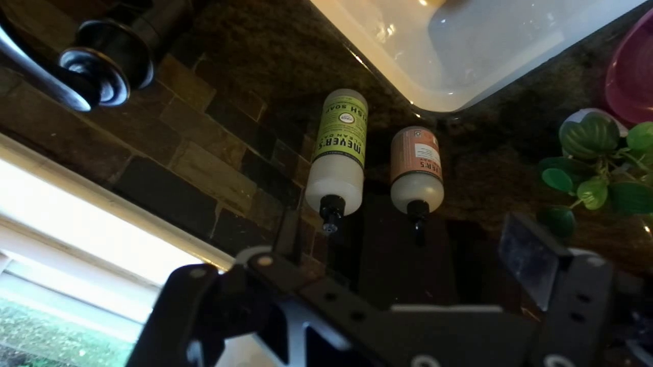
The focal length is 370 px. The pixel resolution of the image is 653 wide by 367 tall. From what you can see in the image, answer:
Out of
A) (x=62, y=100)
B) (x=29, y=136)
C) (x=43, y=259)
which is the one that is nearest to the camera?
(x=62, y=100)

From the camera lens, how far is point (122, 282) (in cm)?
37.3

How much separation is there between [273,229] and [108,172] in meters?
0.182

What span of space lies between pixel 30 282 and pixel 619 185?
602mm

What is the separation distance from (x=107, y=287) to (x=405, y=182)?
1.127ft

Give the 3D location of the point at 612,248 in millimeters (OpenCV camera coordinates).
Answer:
(524, 118, 693)

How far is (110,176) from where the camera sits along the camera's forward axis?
33.0cm

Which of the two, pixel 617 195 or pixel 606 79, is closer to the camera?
pixel 617 195

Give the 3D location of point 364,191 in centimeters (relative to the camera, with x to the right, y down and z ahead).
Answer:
(5.2, 1.0, 55.6)

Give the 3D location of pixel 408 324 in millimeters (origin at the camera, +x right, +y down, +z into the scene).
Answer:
(17, 30, 79)

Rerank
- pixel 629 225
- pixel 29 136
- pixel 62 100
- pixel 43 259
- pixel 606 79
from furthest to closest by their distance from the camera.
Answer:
1. pixel 629 225
2. pixel 606 79
3. pixel 43 259
4. pixel 29 136
5. pixel 62 100

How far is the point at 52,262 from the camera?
0.337 meters

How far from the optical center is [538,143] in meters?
0.538

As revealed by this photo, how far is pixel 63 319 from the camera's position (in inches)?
14.28

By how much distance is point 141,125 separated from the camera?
37.2cm

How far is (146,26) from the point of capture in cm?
28.2

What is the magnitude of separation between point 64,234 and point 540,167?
1.605 feet

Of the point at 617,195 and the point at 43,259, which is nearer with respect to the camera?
the point at 43,259

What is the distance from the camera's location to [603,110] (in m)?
0.478

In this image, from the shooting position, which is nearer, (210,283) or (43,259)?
(210,283)

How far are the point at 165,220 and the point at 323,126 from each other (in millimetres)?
213

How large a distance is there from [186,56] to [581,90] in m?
0.492

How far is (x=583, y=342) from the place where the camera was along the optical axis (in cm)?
7.4
